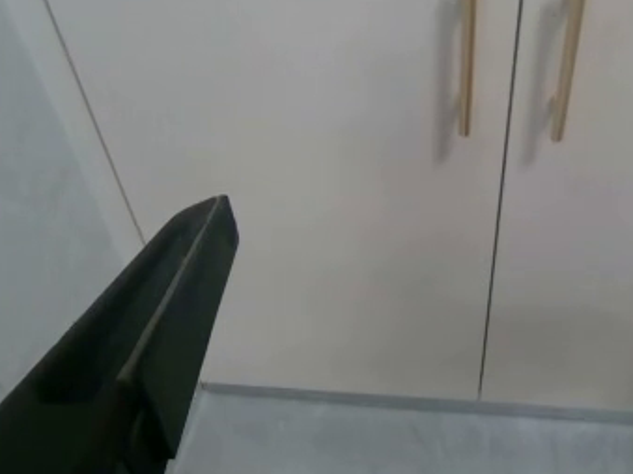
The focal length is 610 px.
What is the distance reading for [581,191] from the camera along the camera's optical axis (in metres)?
0.559

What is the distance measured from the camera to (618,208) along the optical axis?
1.842 feet

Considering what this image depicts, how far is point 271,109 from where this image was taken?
0.577 m

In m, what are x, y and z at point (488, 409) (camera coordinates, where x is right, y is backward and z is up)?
(0.265, -0.917, -0.270)

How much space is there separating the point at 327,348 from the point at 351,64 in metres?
0.407

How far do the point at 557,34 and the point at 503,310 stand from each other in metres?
0.341

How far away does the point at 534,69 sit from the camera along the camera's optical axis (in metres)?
0.491

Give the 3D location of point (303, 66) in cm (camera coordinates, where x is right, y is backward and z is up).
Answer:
(-1.1, -54.0, 14.8)

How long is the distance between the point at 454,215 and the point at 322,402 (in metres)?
0.488

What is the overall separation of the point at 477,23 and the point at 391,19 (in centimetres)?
7.0

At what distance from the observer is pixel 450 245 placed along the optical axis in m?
0.642

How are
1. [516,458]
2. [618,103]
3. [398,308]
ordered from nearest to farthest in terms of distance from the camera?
1. [618,103]
2. [398,308]
3. [516,458]

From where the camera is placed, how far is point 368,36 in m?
0.507

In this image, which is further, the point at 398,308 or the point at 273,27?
the point at 398,308

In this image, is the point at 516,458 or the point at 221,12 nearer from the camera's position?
the point at 221,12

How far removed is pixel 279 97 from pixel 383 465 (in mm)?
584

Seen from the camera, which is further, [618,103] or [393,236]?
[393,236]

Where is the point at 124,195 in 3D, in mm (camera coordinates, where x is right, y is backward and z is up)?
(-203, -694, 45)

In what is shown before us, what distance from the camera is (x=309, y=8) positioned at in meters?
0.504

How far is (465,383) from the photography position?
2.639 ft

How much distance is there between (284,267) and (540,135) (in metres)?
0.330

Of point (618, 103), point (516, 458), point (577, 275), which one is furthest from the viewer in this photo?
point (516, 458)

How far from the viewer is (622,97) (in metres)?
0.486
